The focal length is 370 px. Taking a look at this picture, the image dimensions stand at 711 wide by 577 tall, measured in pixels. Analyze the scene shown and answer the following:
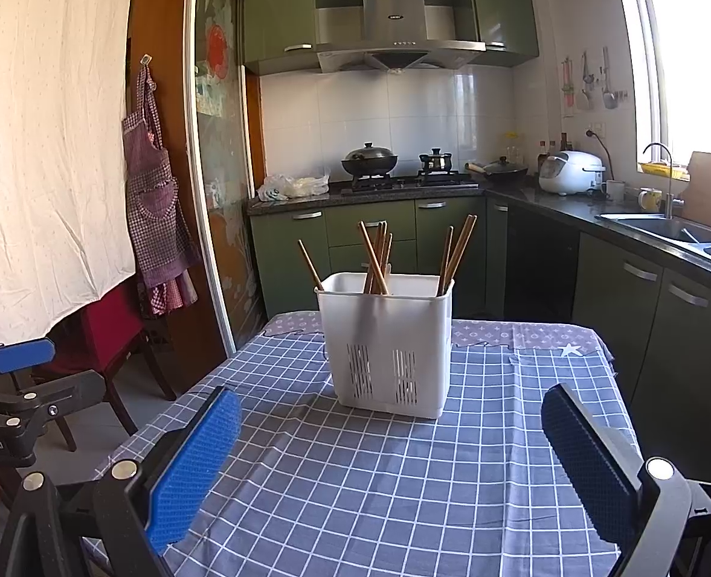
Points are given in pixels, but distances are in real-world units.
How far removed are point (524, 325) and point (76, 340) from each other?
1.526 metres

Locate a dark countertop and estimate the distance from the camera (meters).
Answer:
(597, 226), 0.936 meters

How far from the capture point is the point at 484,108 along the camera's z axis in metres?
2.216

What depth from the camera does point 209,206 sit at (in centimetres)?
143.2

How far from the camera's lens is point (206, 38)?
1292 millimetres

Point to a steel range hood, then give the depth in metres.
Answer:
(399,34), 1.787 metres

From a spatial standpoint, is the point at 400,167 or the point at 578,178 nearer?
the point at 578,178

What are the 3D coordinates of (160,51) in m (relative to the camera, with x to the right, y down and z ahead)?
(-0.804, -0.938, 1.115)

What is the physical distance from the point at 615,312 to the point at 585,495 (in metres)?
1.077

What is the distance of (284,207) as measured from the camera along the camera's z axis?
189.5 centimetres

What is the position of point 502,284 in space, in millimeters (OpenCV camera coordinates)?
(758, -21, 1825)

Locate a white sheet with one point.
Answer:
(46, 133)

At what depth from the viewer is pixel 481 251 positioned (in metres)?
2.004

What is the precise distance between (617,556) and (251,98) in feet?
7.970

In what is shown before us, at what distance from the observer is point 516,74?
207.6 cm

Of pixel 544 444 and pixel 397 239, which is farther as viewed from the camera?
pixel 397 239

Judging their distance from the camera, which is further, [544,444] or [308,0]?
[308,0]

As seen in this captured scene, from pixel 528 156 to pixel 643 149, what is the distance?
870 mm

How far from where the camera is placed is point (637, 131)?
47.55 inches

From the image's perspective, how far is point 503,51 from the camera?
174.2cm
